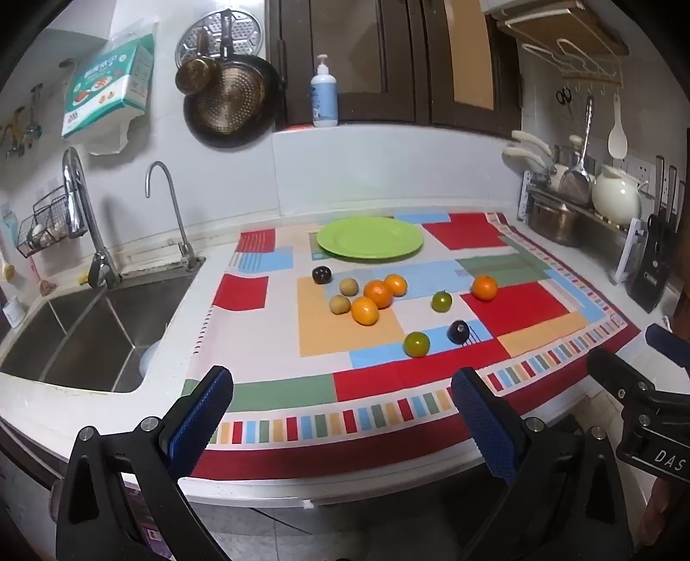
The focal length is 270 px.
Would you say the point at (333, 136) or the point at (329, 493) is farther from the camera?
the point at (333, 136)
I need the actual distance from the point at (537, 390) to the point at (352, 297), not the on-screen one.
about 27.9 cm
How far is the point at (352, 297) from me, looking through this camera?
about 38.5 cm
Looking at this photo, would you say the point at (453, 290) is nearer to the camera than the point at (537, 390)? Answer yes or no.
no
